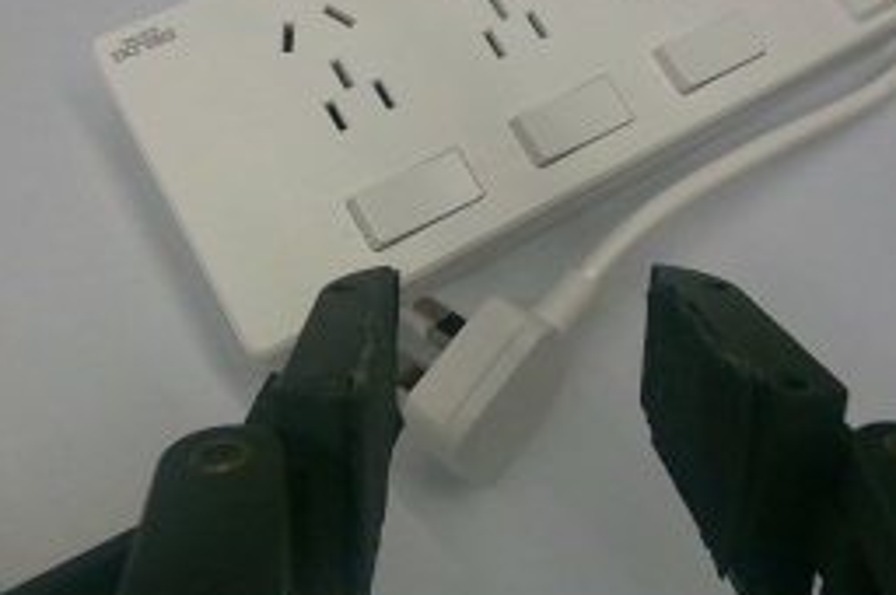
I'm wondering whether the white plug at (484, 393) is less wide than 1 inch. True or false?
False
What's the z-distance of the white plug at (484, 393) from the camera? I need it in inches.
6 inches
